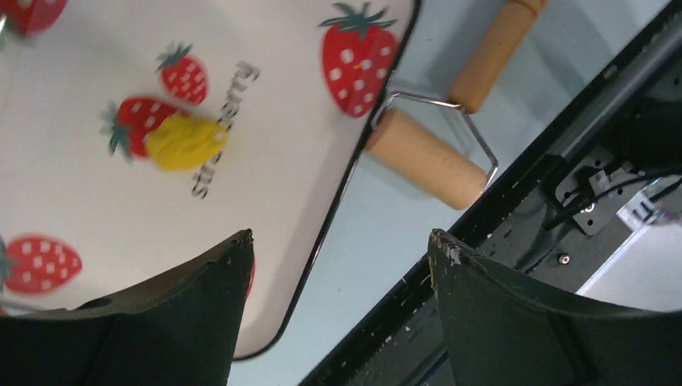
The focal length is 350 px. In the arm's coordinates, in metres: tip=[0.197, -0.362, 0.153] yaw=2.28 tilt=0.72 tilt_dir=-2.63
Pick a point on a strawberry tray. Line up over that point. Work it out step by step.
Strawberry tray: pixel (290, 169)
Going straight down, the gripper lands at: (312, 188)
Error right in the picture ≈ -0.016 m
Error up in the picture ≈ 0.016 m
Picture right, in the arm's axes = (cos(yaw), sin(yaw)) = (cos(2.28), sin(2.28)) = (-0.651, 0.759)
Picture up, in the arm's axes = (-sin(yaw), cos(yaw)) = (-0.759, -0.651)
Move = error right · picture right + error up · picture up = -0.016 · (-0.651, 0.759) + 0.016 · (-0.759, -0.651) = (-0.002, -0.023) m
Target = tip + move = (0.197, -0.362) + (-0.002, -0.023) = (0.195, -0.385) m
Length of the move = √((-0.002)² + (-0.023)²) = 0.023 m
Lined up to begin with (within 0.02 m)? 0.023 ≥ 0.02, so no
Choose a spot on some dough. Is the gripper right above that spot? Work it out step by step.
Dough: pixel (185, 142)
Going straight down, the gripper lands at: (312, 188)
Error right in the picture ≈ -0.088 m
Error up in the picture ≈ 0.039 m
Picture right, in the arm's axes = (cos(yaw), sin(yaw)) = (cos(2.28), sin(2.28)) = (-0.651, 0.759)
Picture up, in the arm's axes = (-sin(yaw), cos(yaw)) = (-0.759, -0.651)
Move = error right · picture right + error up · picture up = -0.088 · (-0.651, 0.759) + 0.039 · (-0.759, -0.651) = (0.028, -0.092) m
Target = tip + move = (0.197, -0.362) + (0.028, -0.092) = (0.225, -0.454) m
Length of the move = √(0.028² + (-0.092)²) = 0.096 m
Lined up (within 0.02 m)? 0.096 ≥ 0.02, so no
